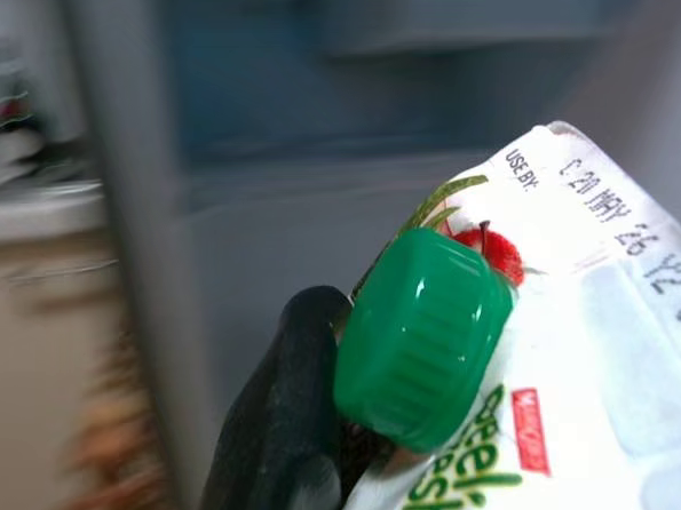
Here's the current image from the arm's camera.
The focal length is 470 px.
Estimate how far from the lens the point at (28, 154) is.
86.0 centimeters

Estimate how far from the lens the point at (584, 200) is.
7.1 centimeters

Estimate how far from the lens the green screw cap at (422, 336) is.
5.8 centimeters

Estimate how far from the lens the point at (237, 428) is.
6.3 centimeters

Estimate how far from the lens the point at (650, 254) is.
6.3 centimeters

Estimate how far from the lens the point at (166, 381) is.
23.6 centimeters

